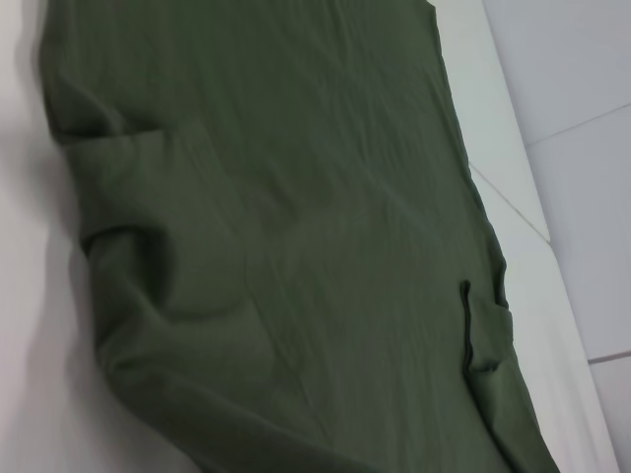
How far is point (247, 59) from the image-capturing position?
0.344m

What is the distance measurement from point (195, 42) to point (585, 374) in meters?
0.775

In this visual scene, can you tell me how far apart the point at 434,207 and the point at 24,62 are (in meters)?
0.379

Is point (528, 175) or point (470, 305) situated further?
point (528, 175)

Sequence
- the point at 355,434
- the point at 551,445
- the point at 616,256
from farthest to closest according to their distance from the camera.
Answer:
the point at 616,256 > the point at 551,445 > the point at 355,434

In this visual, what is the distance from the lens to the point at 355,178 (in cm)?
40.8

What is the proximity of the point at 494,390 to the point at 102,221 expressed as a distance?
0.373 meters

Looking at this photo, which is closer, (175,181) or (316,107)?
(175,181)

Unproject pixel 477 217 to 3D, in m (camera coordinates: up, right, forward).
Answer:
(0.024, 0.175, 0.626)

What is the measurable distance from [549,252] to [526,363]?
1.199 ft

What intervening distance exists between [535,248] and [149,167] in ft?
2.491

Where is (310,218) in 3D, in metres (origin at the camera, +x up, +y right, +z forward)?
(0.013, 0.001, 0.337)

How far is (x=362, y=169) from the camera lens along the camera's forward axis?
0.423 metres

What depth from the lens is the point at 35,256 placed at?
0.191 metres

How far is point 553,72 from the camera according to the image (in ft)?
3.464

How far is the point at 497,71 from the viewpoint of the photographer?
1066mm

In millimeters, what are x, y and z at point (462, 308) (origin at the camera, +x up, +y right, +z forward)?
(-57, 128, 501)

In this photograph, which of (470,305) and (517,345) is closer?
(470,305)

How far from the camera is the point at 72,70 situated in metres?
0.226

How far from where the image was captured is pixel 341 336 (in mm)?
327

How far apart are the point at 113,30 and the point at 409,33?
1.488 ft

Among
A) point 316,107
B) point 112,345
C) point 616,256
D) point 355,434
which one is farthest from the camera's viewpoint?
point 616,256

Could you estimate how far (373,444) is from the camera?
1.045 ft
